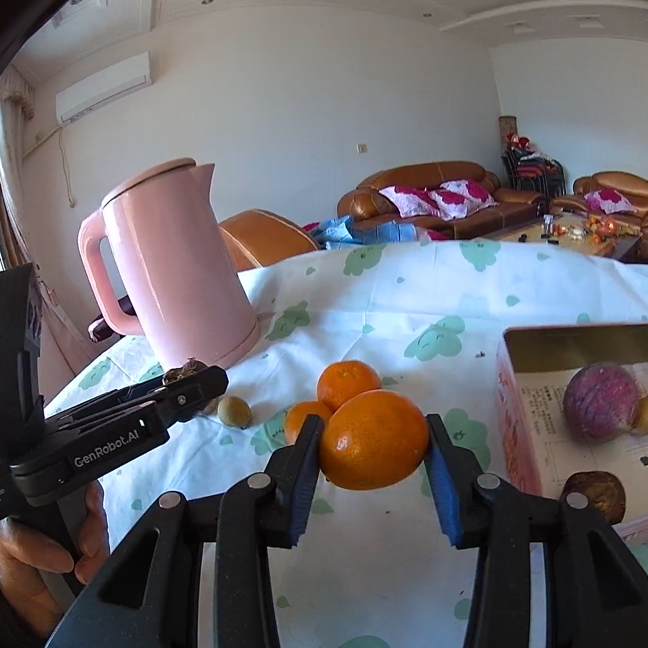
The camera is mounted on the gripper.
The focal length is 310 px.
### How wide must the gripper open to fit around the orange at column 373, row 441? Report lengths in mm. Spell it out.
thirty-seven millimetres

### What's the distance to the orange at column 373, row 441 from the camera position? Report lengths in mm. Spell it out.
ninety-five millimetres

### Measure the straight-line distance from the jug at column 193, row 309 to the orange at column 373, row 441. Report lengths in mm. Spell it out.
two hundred sixty-six millimetres

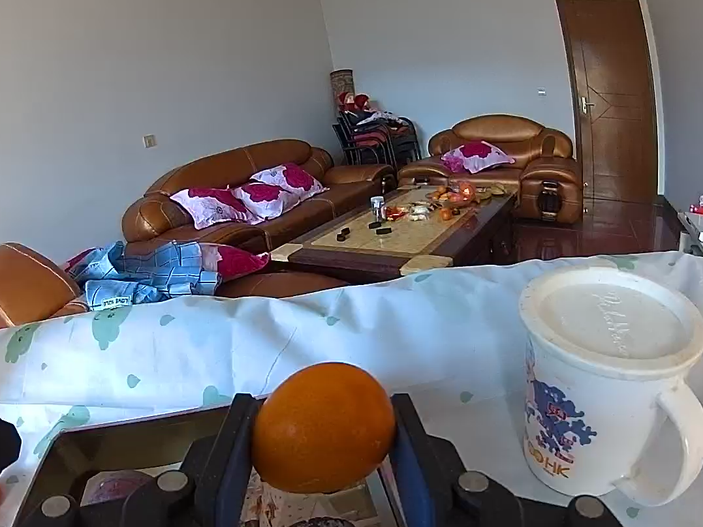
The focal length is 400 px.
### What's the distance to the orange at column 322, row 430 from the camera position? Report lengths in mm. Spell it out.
ninety-five millimetres

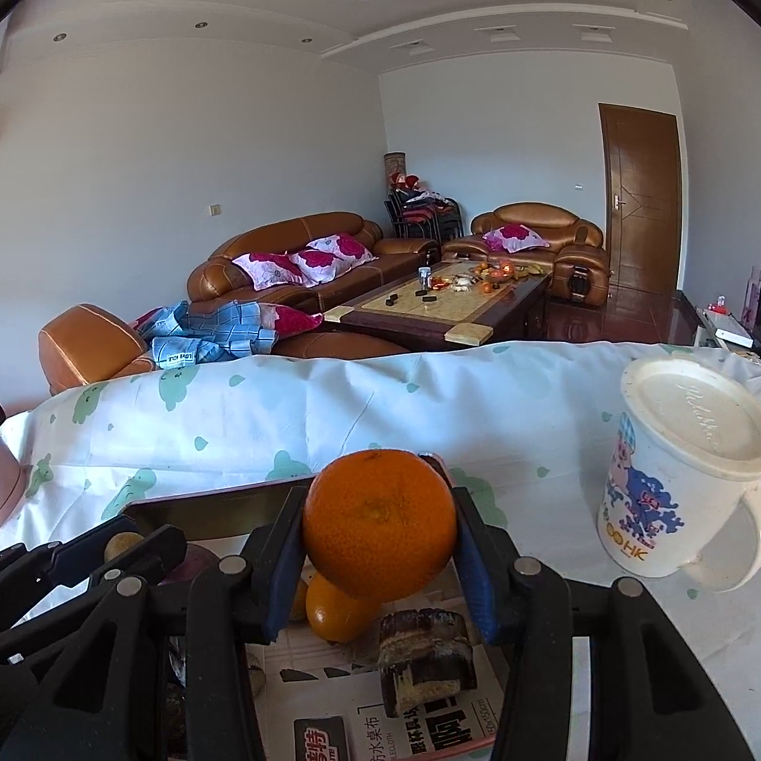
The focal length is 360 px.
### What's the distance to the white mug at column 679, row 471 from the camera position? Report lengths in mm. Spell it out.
one hundred six millimetres

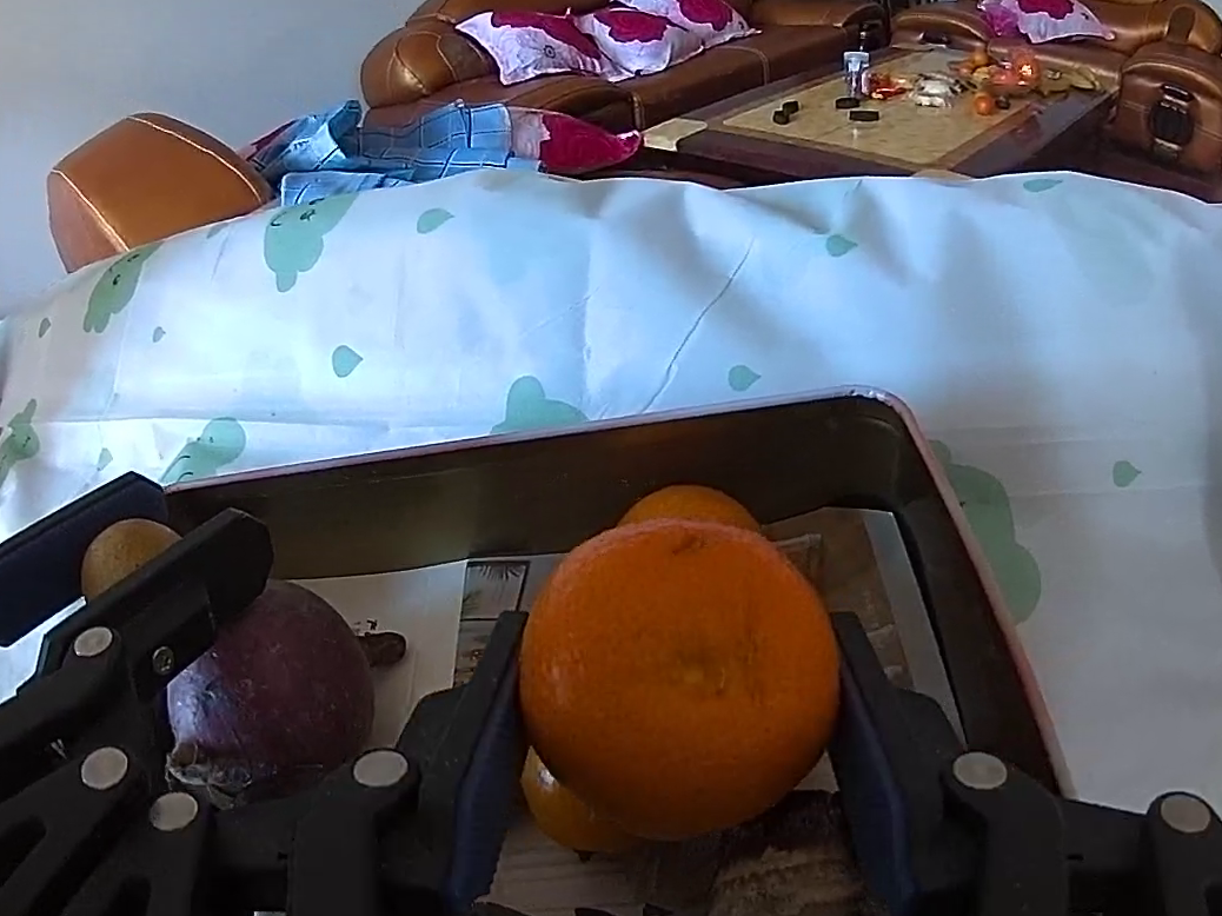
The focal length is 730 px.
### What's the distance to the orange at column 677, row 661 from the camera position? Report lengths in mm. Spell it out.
eighty-eight millimetres

